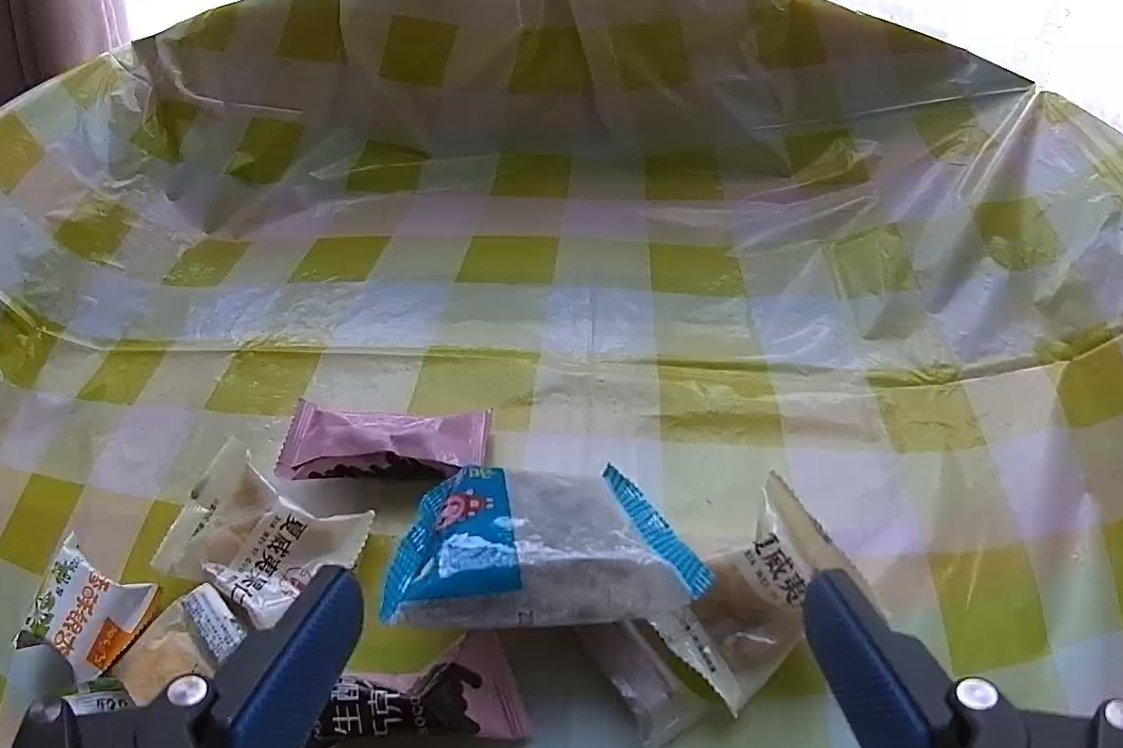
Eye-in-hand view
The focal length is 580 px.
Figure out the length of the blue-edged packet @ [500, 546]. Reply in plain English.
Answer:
Based on the photo, the length of the blue-edged packet @ [500, 546] is estimated at 8.6 centimetres.
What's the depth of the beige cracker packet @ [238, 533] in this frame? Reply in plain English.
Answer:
The distance from the camera to the beige cracker packet @ [238, 533] comes out to 18.1 centimetres.
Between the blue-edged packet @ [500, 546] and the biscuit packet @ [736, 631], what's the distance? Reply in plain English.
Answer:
The estimated distance from the biscuit packet @ [736, 631] to the blue-edged packet @ [500, 546] is 8.1 centimetres.
